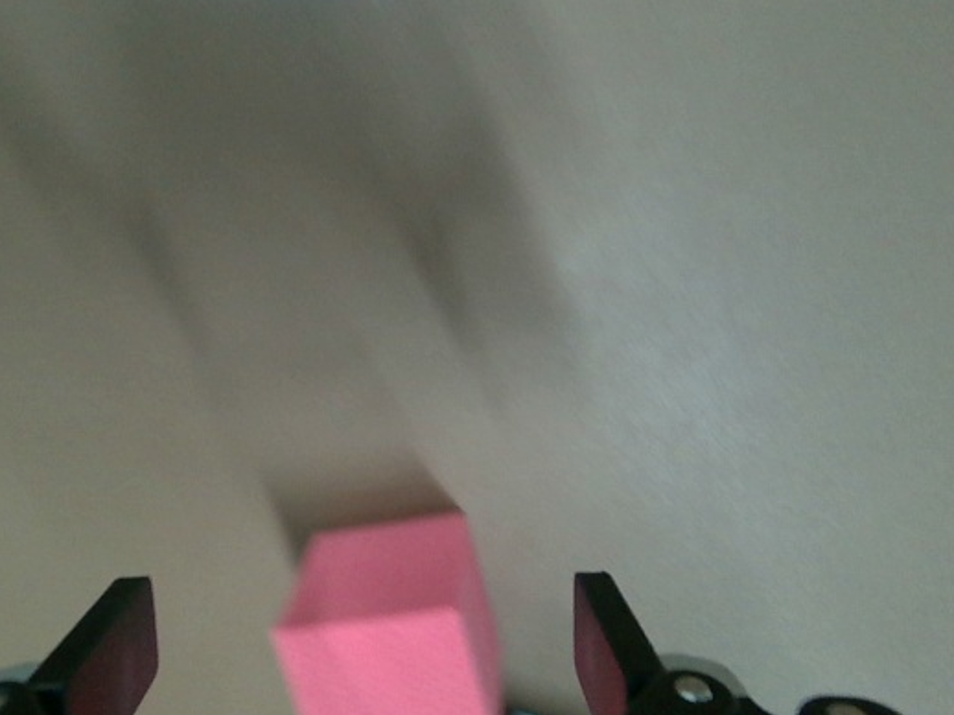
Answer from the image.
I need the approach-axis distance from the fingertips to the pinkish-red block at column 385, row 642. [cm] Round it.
5
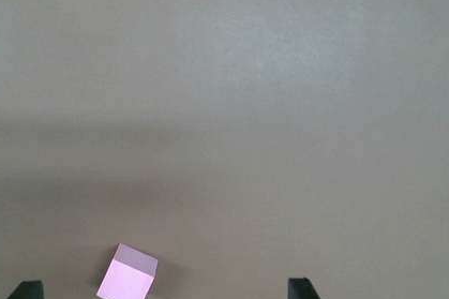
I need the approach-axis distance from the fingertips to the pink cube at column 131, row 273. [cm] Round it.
39
